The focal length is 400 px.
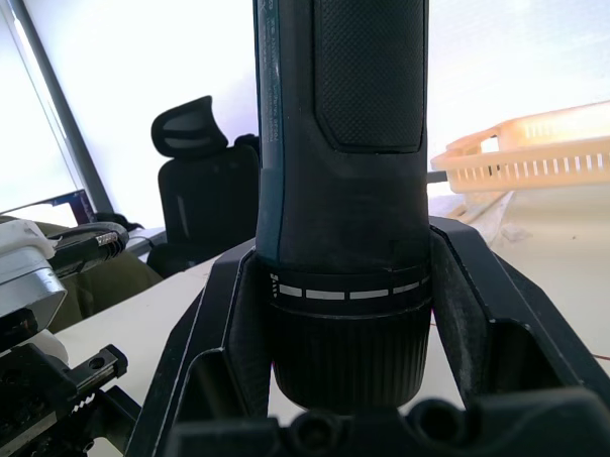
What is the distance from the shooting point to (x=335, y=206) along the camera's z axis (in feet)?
0.24

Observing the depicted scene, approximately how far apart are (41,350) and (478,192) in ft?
1.55

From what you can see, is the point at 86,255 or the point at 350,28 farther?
the point at 86,255

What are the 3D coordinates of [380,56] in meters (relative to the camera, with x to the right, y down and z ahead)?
(0.013, -0.030, 0.068)

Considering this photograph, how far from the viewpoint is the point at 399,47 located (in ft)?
0.23

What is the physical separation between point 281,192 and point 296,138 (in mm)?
11

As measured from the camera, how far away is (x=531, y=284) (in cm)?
6.5

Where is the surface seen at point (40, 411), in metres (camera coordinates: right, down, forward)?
(-0.088, 0.061, 0.132)

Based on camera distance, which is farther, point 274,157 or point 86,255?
point 86,255

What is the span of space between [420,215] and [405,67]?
2.8cm

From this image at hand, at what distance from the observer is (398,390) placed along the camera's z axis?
0.09 meters

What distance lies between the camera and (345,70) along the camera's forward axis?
68 mm

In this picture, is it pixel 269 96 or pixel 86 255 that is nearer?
pixel 269 96

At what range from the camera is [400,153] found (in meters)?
0.07

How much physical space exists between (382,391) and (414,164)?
0.157ft

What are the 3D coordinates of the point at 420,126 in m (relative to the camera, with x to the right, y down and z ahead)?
(0.022, -0.020, 0.075)

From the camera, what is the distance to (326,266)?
0.07m

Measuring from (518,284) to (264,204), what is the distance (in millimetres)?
49

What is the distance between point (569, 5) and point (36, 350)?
3.016ft

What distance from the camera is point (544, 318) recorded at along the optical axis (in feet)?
0.20

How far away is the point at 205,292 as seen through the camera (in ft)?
0.24
